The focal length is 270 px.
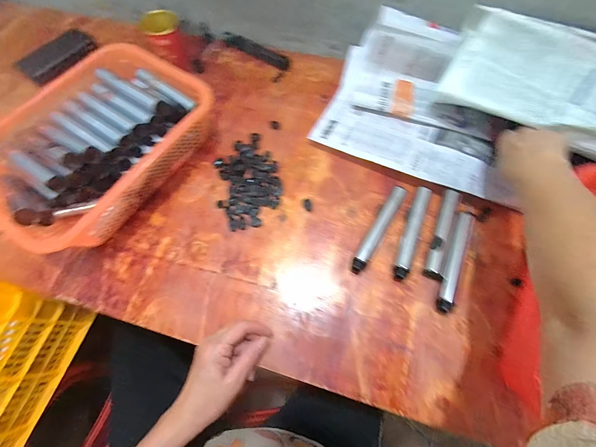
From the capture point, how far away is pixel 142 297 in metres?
0.404

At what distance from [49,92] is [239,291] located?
18.19 inches

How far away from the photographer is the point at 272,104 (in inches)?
21.24

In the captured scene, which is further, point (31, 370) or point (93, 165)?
point (31, 370)

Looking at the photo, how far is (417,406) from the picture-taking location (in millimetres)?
341

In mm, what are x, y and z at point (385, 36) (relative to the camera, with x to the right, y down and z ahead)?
(156, -334, 485)

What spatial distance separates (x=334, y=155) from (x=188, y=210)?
26.9cm

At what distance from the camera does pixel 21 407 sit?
508 millimetres

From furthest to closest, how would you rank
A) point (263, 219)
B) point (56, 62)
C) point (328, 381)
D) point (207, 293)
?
point (56, 62)
point (263, 219)
point (207, 293)
point (328, 381)

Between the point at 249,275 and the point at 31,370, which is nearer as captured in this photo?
the point at 249,275

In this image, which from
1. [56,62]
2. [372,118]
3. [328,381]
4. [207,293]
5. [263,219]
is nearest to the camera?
[328,381]

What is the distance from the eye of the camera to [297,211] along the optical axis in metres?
0.448

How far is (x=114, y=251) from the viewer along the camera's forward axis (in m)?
0.432

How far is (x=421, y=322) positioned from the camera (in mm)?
377

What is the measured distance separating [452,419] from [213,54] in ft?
2.476

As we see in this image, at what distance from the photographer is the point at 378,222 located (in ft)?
1.366

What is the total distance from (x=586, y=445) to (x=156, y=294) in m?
0.450

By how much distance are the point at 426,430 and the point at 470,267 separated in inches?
30.53

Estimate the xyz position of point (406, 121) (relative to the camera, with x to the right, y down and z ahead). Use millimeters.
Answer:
(203, -192, 509)

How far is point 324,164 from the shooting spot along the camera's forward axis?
1.566ft

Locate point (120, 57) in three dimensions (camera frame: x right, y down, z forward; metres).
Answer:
(-0.312, -0.292, 0.478)

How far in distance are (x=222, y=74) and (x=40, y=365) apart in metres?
0.678

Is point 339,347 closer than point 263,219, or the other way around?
point 339,347
